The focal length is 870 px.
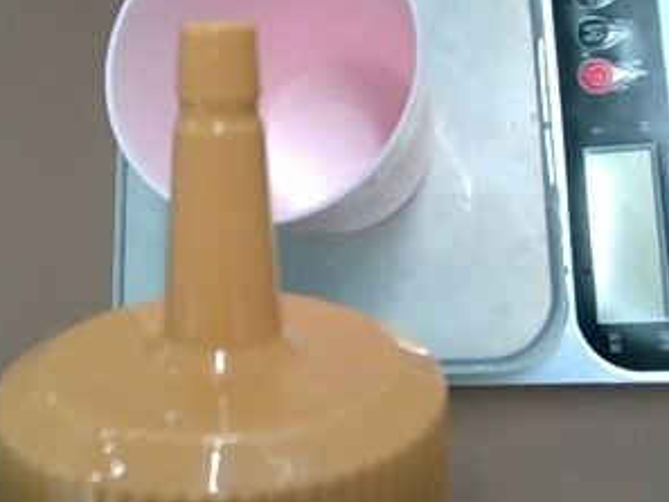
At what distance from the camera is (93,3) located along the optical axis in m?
0.349

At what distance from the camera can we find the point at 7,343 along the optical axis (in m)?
0.341

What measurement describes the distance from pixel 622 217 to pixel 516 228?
35 mm

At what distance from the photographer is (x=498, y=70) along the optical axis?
0.268 meters

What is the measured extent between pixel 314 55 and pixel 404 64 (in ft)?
0.099

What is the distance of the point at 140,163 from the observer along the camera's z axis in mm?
198

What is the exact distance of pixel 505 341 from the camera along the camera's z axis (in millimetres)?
260

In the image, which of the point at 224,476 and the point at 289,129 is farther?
the point at 289,129

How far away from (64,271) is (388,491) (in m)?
0.273

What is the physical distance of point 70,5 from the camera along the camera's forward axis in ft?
1.154

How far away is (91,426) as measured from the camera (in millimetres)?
88

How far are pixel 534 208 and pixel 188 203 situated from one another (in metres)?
0.185

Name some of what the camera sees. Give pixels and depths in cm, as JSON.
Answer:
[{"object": "sauce", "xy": [219, 473], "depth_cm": 8.2}]

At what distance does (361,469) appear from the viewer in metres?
0.086

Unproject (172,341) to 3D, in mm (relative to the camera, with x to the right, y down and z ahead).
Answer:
(-18, 10, 99)

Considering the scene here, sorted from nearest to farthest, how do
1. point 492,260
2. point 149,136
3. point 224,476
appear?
point 224,476
point 149,136
point 492,260

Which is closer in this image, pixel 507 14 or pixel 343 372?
pixel 343 372

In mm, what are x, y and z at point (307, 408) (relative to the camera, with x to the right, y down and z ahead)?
(-3, 16, 91)
